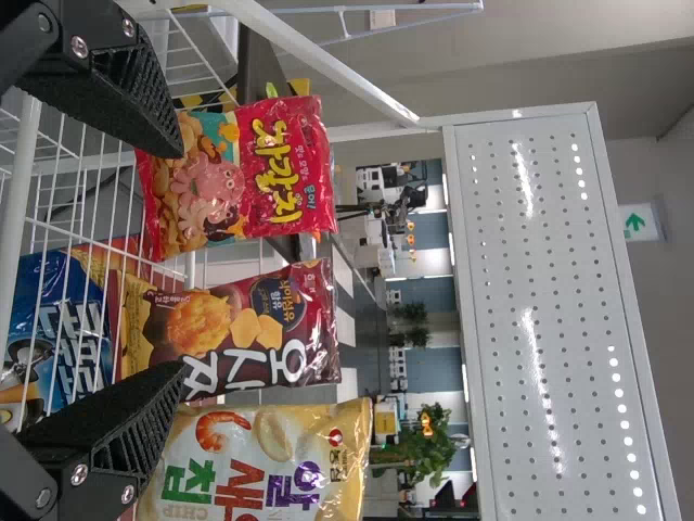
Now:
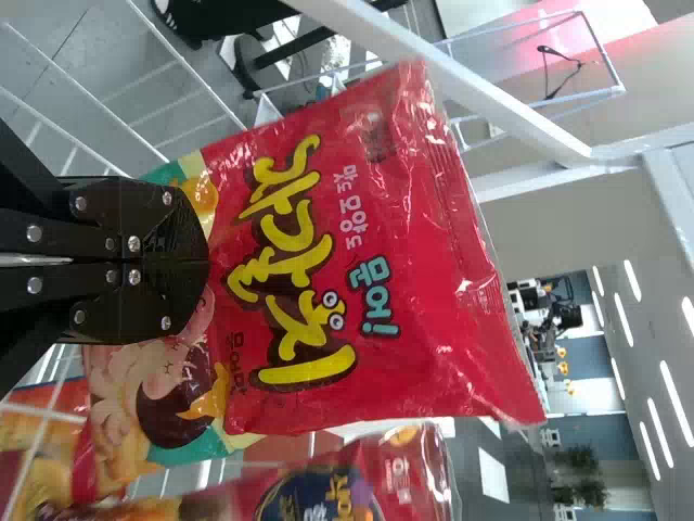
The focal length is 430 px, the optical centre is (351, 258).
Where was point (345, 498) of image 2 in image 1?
[287, 289]
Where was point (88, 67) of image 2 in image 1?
out of view
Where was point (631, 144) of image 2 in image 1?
[438, 120]
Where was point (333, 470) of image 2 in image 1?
[280, 278]
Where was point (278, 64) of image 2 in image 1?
out of view
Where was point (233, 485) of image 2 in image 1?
[235, 283]
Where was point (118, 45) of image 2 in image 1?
out of view
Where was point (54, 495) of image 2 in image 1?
[145, 289]
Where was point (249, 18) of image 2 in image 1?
out of view
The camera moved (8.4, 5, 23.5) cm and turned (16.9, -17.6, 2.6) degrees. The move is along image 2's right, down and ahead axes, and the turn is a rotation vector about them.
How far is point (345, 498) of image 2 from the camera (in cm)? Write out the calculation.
Same point in image 1: (287, 289)
Lens distortion: small
Without the rotation = (287, 289) rotated by (-16.9, 17.6, -2.6) degrees = (426, 425)
Parallax in x = 426 - 345 = 81 px
Pixels from centre = 426 - 351 = 75 px
Depth = (focal length * move right - pixels from centre * move ahead) / parallax = (430 * 8.4 - 75 * 23.5) / 81 = (3612 - 1762.5) / 81 = 1849.5 / 81 = 22.8 cm
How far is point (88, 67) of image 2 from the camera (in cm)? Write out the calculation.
Same point in image 1: out of view, so can't triangulate
Depth ≈ 146.7 cm
